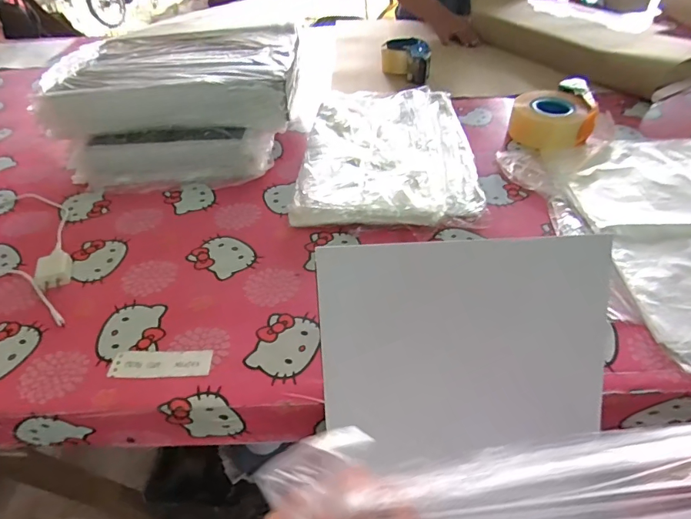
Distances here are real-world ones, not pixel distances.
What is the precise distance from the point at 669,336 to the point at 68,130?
86.8 centimetres

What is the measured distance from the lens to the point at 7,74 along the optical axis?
3.580ft

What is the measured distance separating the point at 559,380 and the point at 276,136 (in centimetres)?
62.1

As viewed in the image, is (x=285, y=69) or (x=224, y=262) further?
(x=285, y=69)

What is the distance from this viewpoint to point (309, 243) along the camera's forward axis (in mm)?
587

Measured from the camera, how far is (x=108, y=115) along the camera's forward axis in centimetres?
67.6

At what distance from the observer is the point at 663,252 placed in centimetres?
53.8

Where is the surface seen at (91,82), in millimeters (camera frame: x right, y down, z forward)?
(-405, -284, 690)

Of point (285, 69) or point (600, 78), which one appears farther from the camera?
point (600, 78)

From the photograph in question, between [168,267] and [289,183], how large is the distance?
23.0 cm

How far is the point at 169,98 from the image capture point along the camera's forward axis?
2.180 feet

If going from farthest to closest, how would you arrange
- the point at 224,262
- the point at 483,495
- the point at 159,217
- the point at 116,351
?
1. the point at 159,217
2. the point at 224,262
3. the point at 116,351
4. the point at 483,495

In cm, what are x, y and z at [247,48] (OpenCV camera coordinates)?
(-17.3, -37.3, 76.3)

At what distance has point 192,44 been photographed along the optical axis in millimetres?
779

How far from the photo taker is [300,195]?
24.69 inches

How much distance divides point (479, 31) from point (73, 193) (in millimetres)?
1036

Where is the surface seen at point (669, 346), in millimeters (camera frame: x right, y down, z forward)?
(338, 91, 449)

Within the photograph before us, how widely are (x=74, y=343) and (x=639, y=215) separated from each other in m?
0.730

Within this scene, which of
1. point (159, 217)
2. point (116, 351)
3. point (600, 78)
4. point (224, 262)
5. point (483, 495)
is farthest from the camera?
point (600, 78)

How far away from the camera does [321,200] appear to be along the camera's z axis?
60.7 cm

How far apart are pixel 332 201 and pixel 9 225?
1.581 ft

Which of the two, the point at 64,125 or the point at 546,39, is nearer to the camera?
the point at 64,125

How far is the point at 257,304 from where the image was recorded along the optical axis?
518mm
